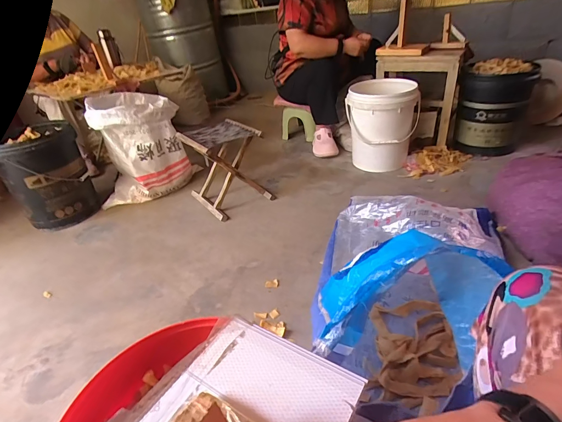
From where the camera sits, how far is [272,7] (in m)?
2.33

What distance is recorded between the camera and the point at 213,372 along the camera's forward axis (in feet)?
1.29

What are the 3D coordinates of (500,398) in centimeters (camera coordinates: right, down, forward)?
(17.0, 14.4, 25.7)

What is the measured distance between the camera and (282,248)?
3.716 feet

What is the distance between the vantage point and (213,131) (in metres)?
1.36

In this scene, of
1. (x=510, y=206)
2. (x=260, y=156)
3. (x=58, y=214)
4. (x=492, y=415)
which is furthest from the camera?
(x=260, y=156)

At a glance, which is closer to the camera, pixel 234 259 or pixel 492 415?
pixel 492 415

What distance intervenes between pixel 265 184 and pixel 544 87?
1.63 m

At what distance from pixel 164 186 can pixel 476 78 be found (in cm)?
141.2

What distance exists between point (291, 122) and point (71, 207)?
3.981 ft

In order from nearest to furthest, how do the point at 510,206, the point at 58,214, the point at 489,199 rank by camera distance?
the point at 510,206, the point at 489,199, the point at 58,214

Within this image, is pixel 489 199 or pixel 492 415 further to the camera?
pixel 489 199

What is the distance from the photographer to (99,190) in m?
1.67

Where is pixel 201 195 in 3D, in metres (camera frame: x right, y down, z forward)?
(-0.351, -0.066, 1.466)

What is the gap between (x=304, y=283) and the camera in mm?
1005

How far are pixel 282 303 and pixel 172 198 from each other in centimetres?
84.4

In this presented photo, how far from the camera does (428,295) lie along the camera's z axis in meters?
0.90

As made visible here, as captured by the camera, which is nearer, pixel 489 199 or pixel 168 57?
pixel 489 199

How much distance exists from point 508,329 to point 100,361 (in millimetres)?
889

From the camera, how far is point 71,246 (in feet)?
4.24

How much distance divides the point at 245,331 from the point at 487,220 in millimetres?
945

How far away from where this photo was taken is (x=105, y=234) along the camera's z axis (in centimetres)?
136.3

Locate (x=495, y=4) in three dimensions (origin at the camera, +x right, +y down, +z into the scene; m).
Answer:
(1.235, -1.188, 1.916)
